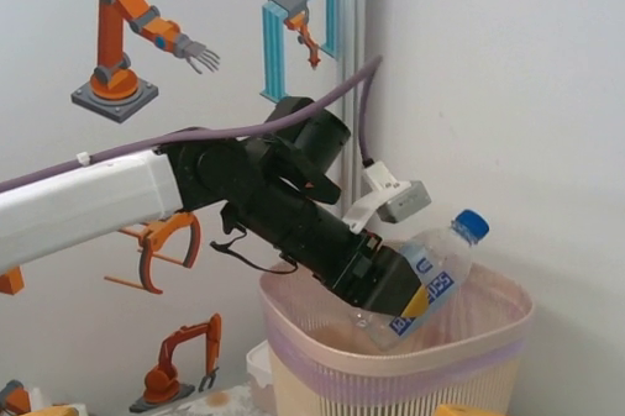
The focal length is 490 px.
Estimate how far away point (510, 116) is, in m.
0.668
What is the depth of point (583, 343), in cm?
63.2
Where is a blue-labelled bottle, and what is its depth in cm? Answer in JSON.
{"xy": [437, 253], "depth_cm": 46.4}
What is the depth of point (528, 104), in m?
0.643
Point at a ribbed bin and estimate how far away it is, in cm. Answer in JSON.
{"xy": [355, 405], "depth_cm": 43.4}
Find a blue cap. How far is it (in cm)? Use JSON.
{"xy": [472, 222], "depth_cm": 47.7}
